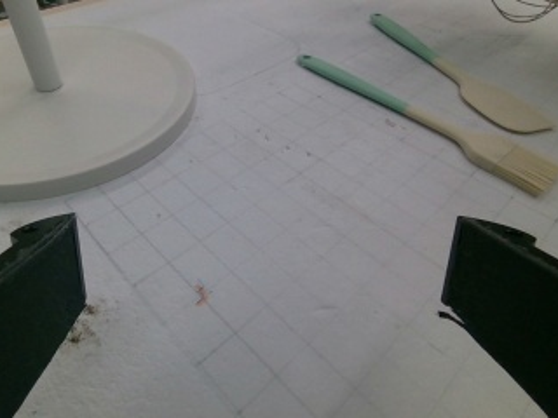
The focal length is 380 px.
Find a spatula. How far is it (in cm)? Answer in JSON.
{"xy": [496, 103], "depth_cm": 28.5}
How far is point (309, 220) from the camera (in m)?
0.20
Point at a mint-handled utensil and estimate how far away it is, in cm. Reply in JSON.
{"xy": [501, 157], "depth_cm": 23.3}
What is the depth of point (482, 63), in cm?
33.6
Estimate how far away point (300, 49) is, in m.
0.34
